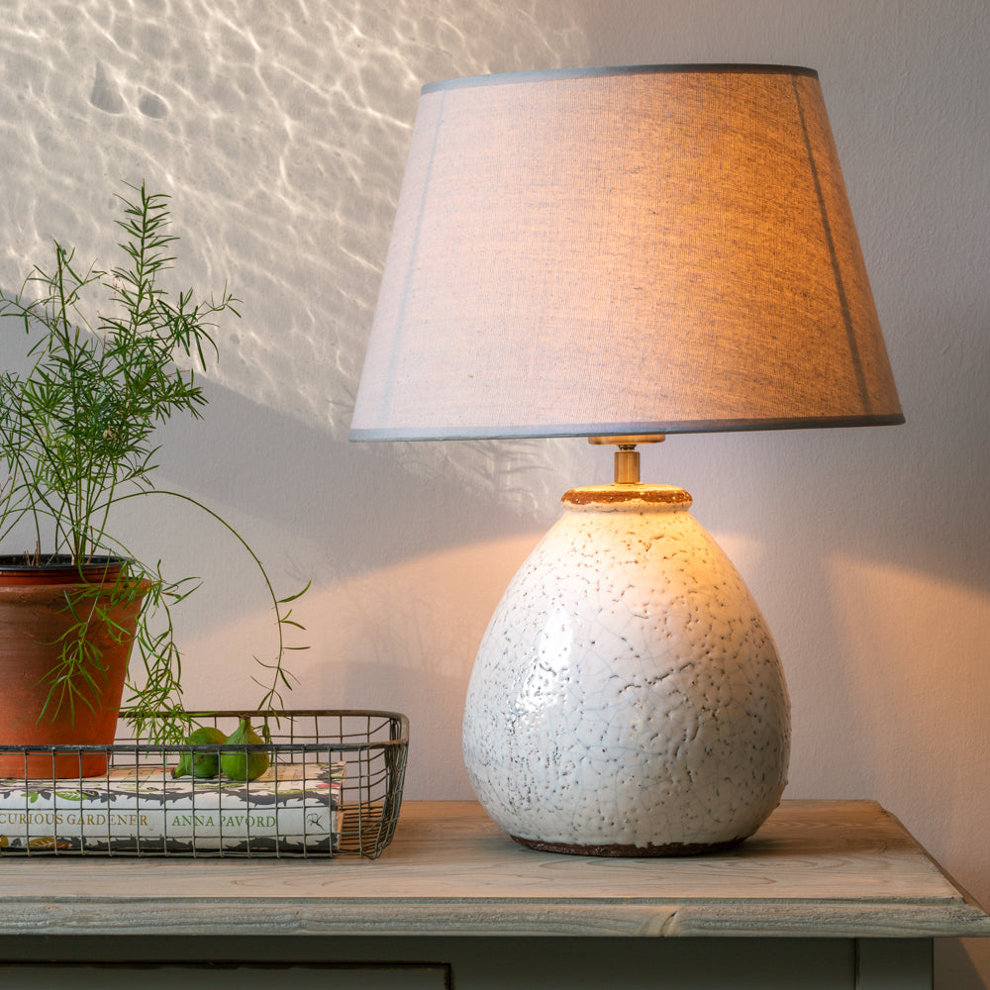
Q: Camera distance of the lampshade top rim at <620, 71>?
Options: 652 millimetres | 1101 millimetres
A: 1101 millimetres
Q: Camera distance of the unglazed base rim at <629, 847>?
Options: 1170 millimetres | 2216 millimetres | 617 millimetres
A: 1170 millimetres
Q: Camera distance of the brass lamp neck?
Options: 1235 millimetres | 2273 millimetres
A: 1235 millimetres
